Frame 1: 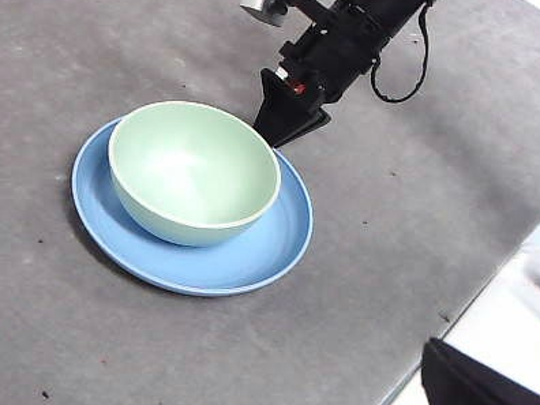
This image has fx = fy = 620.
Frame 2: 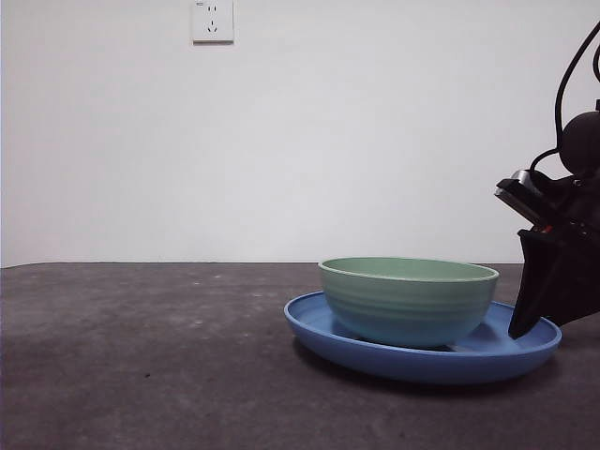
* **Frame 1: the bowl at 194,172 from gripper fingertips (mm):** 427
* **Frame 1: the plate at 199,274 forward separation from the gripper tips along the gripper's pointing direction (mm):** 321
